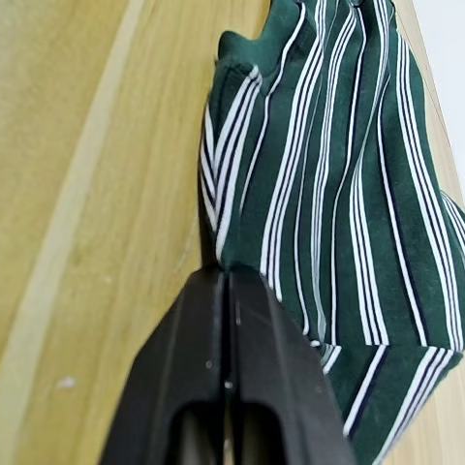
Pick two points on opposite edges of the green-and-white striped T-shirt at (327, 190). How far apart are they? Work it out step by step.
Actual span ≈ 20.8 cm
Endpoints: (264, 29), (416, 413)
Apparent span = √((416 - 264)² + (413 - 29)²) = 413 px
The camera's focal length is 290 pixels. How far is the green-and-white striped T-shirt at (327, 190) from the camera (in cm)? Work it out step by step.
Distance = focal length × actual span / apparent span = 290 × 20.8 / 413 = 14.6 cm
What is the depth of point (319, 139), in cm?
16.1
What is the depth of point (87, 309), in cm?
9.3
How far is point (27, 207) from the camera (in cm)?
9.0
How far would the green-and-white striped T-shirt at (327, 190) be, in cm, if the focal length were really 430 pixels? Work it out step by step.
Distance = focal length × actual span / apparent span = 430 × 20.8 / 413 = 21.7 cm
